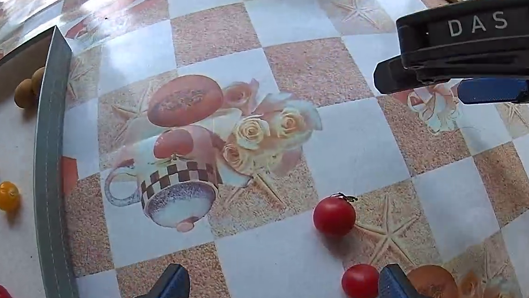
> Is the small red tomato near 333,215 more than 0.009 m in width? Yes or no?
yes
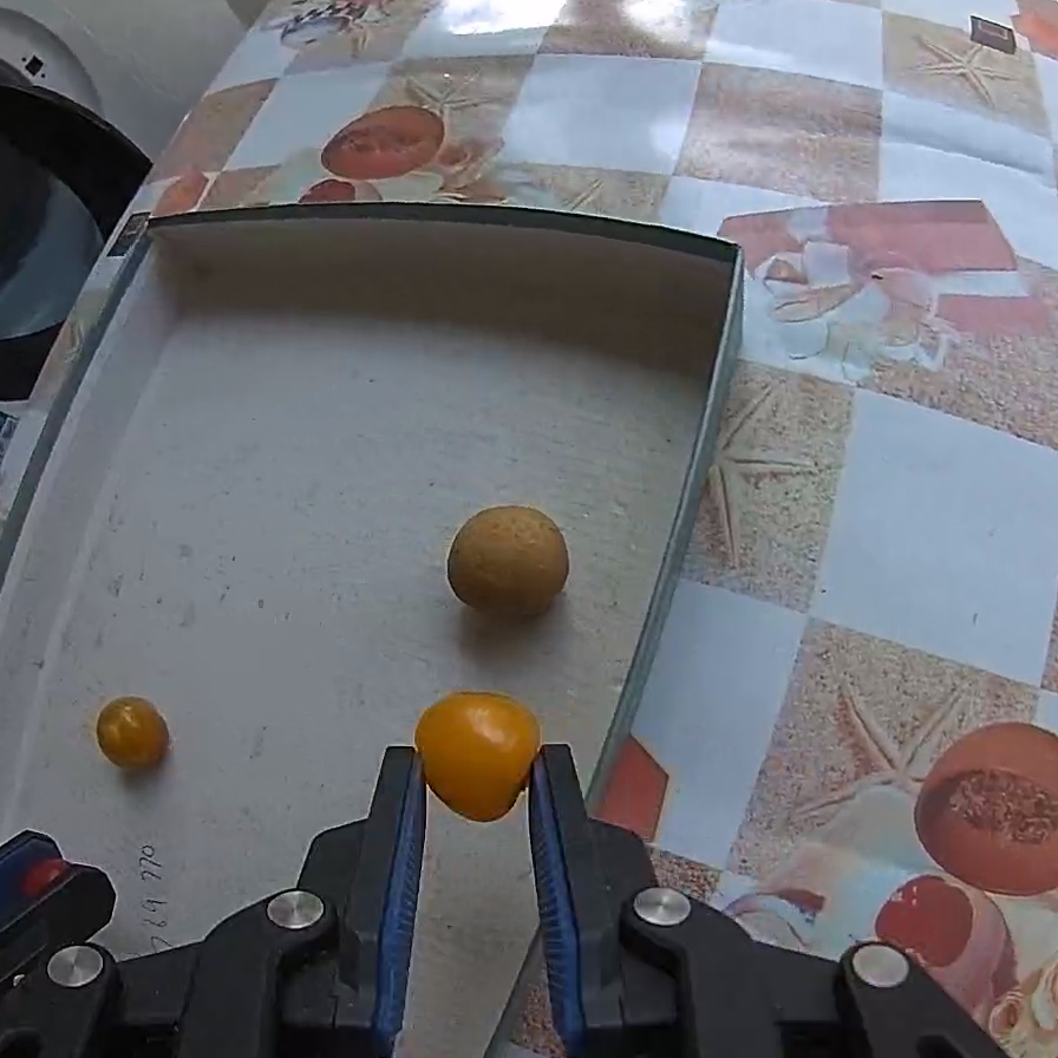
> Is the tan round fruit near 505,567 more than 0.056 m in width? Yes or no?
no
